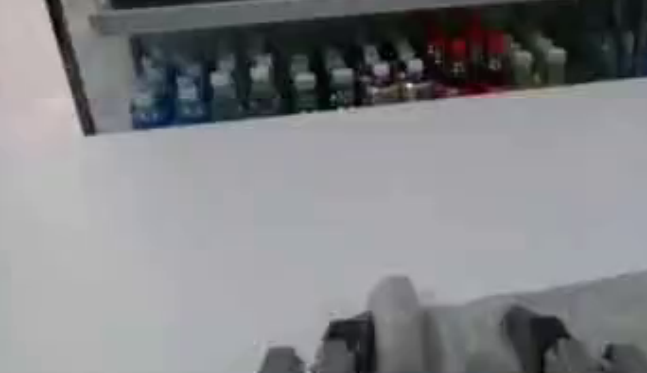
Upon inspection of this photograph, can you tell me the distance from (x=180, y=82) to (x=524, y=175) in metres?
1.005

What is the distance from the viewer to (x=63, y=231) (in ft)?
1.074

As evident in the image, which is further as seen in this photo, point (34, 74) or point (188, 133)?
point (34, 74)

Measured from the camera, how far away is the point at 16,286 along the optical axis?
29.0 centimetres

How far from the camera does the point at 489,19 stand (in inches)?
51.81

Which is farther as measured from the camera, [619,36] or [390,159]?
[619,36]

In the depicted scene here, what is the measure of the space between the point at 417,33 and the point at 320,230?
1111mm

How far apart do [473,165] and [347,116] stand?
0.360 feet

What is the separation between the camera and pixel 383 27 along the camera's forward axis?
1371mm

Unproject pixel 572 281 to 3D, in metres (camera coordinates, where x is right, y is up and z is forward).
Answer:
(0.103, -0.039, 0.247)

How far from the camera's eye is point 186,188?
0.357 metres

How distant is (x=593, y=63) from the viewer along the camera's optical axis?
1.176 metres

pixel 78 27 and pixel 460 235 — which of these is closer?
pixel 460 235

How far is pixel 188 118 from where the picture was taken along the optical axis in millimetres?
1201

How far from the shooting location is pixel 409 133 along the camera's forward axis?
39.4 cm

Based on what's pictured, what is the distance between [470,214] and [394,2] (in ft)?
2.912

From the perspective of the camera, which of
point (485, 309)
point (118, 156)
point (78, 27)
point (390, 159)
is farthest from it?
point (78, 27)

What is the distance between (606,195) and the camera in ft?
0.995

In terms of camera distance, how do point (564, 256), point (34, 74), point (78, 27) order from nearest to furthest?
point (564, 256), point (78, 27), point (34, 74)

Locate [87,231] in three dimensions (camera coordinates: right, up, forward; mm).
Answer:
(-114, -22, 325)

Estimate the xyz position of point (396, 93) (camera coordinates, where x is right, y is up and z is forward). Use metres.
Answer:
(0.144, 0.180, 1.205)

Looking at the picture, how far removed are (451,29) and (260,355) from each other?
1.169 m

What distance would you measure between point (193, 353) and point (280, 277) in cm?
5.1
